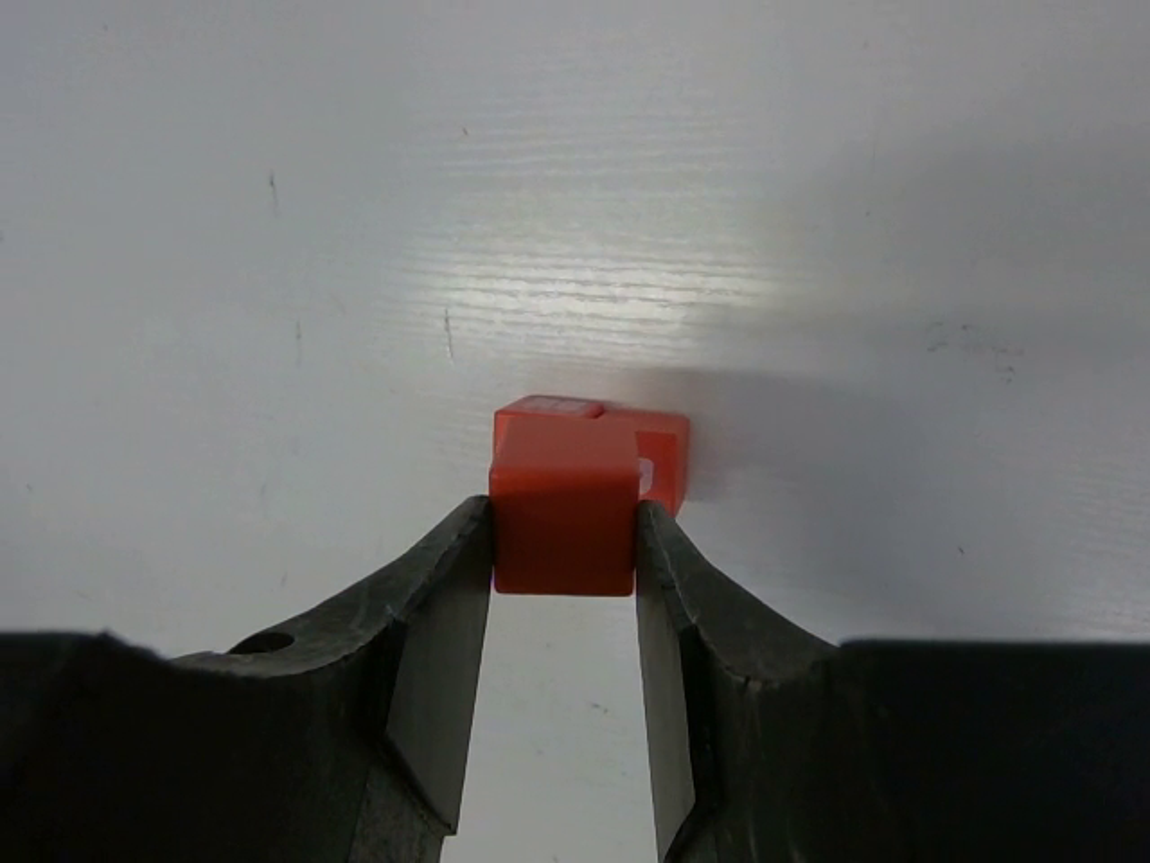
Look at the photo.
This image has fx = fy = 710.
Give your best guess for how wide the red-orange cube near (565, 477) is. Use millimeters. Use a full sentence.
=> The red-orange cube near (565, 477) has a width of 28 mm.
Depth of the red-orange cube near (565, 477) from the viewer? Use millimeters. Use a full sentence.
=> The red-orange cube near (565, 477) lies at roughly 139 mm from the camera.
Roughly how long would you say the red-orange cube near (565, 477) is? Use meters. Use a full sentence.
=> Along its longest axis, the red-orange cube near (565, 477) measures 0.040 m.
